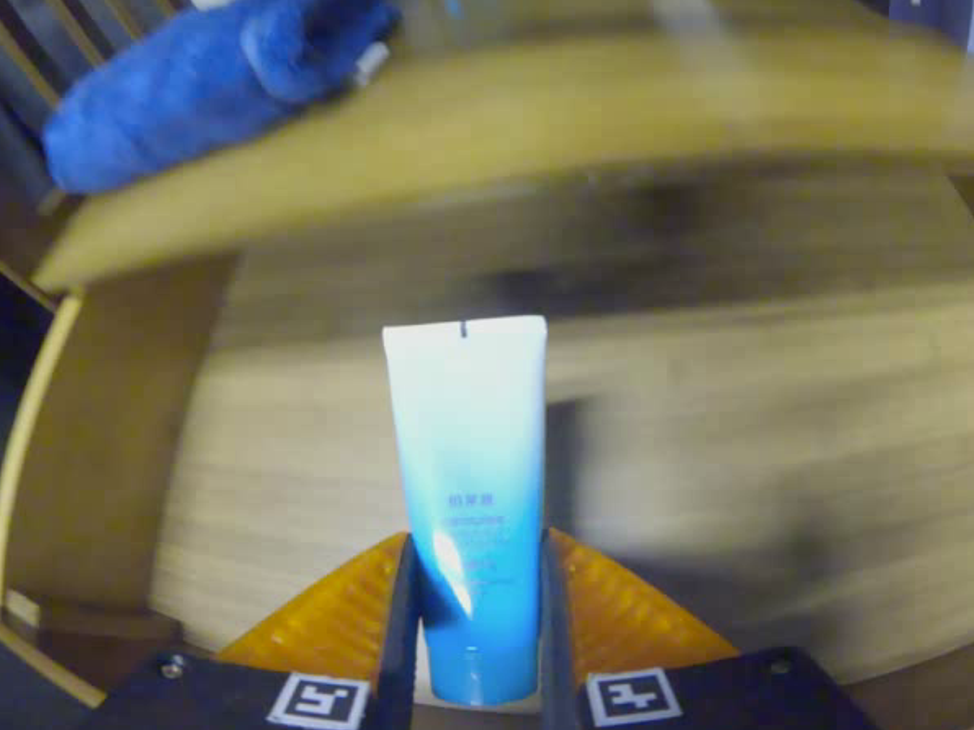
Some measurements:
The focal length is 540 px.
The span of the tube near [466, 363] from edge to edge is 33 mm.
